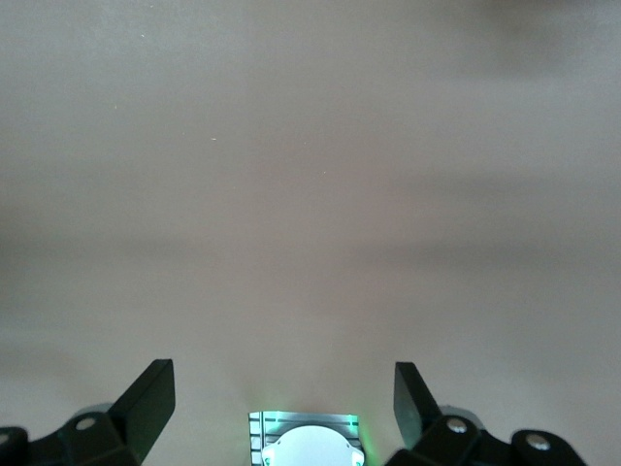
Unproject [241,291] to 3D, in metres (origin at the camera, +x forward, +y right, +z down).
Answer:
(0.583, -0.111, 0.089)

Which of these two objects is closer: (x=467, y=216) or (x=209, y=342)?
(x=467, y=216)

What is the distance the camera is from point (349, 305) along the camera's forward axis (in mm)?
587

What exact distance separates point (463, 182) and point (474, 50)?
163 mm

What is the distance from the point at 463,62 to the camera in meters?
0.46

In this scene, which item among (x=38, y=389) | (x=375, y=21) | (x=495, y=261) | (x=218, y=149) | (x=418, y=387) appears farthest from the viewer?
(x=38, y=389)

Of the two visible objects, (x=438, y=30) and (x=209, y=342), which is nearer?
(x=438, y=30)

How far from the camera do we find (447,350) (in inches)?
24.19

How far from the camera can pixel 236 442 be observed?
0.70 m

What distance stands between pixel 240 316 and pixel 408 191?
32.3cm

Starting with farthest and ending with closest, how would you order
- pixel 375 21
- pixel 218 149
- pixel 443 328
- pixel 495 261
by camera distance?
pixel 443 328 > pixel 495 261 > pixel 218 149 > pixel 375 21

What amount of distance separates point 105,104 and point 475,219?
0.53m

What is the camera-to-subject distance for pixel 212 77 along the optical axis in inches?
18.49

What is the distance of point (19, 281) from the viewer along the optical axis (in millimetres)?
586

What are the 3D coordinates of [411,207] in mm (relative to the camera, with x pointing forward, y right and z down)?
(526, 138, -38)

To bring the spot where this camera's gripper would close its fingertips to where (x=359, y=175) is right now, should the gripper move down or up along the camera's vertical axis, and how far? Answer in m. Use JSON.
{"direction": "up", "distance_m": 0.140}

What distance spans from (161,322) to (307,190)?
32.6 cm

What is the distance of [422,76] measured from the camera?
0.46 m

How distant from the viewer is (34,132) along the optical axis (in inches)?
19.72

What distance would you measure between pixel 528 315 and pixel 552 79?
1.133 ft

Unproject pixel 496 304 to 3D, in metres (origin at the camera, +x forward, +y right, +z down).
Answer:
(0.580, 0.285, 0.109)

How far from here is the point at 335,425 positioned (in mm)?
685

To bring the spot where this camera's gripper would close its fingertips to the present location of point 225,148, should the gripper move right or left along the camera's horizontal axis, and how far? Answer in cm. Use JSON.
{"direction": "left", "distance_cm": 10.6}

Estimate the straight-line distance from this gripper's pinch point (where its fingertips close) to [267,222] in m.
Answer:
0.39

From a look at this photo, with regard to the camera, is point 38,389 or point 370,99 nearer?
point 370,99

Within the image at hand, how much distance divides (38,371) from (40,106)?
0.46 m

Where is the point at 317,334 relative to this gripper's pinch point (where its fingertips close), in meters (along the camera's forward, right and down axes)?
(0.445, 0.019, 0.102)
